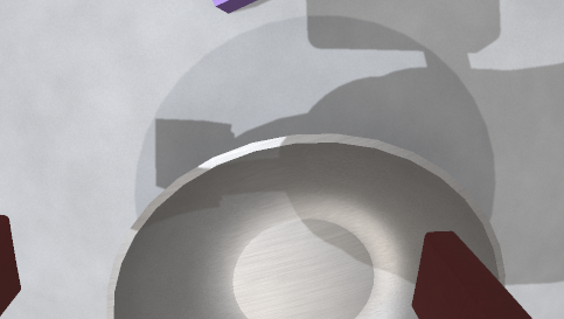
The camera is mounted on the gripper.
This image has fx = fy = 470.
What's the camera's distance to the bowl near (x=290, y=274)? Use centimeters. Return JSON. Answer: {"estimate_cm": 22.0}
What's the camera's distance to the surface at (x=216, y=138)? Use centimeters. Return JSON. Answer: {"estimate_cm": 20.6}
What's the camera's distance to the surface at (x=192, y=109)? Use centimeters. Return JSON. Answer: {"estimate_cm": 20.2}
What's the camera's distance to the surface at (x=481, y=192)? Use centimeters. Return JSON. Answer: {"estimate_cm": 21.8}
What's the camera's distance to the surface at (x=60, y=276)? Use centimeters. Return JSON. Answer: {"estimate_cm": 22.2}
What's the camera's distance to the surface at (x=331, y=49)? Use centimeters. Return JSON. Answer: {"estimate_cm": 19.8}
